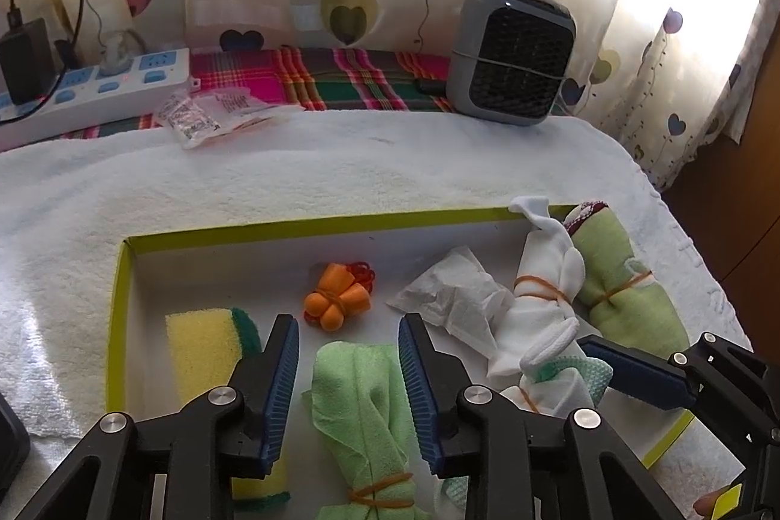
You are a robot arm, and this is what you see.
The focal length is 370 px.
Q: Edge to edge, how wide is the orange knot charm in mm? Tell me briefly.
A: Just about 23 mm.
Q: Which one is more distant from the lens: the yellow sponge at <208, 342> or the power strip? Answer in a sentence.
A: It's the power strip.
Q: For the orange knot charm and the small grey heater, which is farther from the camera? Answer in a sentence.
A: My answer is the small grey heater.
